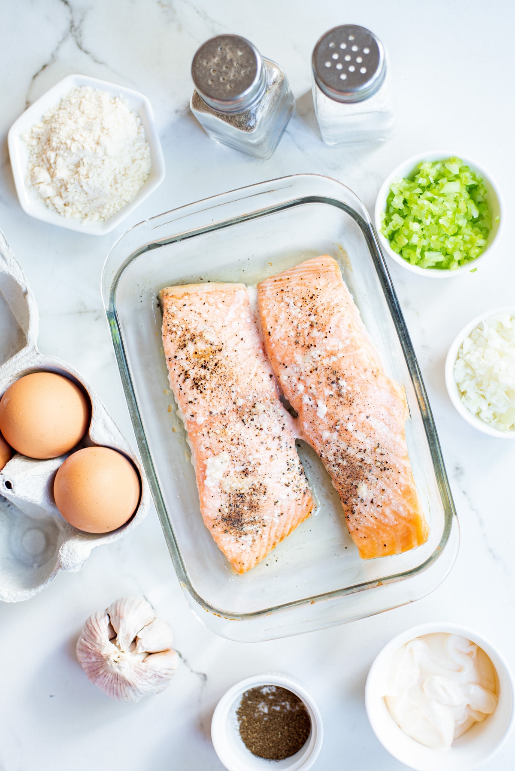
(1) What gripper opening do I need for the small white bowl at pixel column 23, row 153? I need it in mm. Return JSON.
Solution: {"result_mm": 86}
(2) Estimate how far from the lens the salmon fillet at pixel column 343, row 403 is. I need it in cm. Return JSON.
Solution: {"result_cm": 38.8}
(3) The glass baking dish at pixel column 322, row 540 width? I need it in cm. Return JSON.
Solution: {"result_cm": 15.7}
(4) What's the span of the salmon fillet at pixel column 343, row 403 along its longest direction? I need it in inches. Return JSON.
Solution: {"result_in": 6.2}
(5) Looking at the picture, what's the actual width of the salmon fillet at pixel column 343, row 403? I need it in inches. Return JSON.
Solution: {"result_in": 2.1}
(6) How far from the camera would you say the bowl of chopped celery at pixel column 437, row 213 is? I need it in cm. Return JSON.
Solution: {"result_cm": 38.6}
